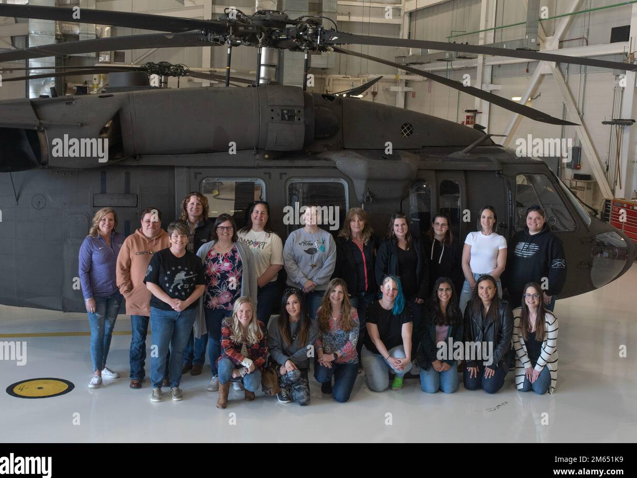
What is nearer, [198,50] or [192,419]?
[192,419]

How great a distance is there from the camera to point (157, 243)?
6598 millimetres

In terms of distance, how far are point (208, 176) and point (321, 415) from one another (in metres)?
3.11

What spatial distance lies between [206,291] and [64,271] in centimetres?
206

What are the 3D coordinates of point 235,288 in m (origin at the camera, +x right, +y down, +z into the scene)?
(-0.84, 0.50, 6.44)

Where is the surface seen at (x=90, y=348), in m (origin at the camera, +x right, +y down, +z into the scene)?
(-2.80, 1.34, 7.78)

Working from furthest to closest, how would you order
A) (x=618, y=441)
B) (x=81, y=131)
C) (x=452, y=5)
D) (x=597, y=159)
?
(x=452, y=5), (x=597, y=159), (x=81, y=131), (x=618, y=441)

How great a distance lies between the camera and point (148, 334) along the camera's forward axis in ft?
29.0

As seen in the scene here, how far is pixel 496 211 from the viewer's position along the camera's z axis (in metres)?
8.10

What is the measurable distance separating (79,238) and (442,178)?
14.5 ft

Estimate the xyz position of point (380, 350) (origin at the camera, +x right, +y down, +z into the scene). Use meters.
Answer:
(0.65, 1.17, 6.70)

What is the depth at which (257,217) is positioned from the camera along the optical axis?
6.92 meters

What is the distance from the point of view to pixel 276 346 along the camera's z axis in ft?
21.0

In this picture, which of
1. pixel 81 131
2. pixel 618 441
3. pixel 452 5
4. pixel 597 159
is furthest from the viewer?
pixel 452 5

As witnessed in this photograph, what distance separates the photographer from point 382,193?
25.2 feet

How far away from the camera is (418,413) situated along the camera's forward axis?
20.8ft

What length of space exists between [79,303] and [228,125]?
8.89 feet

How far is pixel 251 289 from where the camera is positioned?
6.58 metres

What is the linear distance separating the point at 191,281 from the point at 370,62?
70.0 ft

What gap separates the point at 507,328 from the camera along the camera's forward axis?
6.71 metres

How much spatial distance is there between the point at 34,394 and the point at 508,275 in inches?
212

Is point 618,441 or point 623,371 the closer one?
point 618,441

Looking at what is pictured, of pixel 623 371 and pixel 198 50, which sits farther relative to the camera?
pixel 198 50
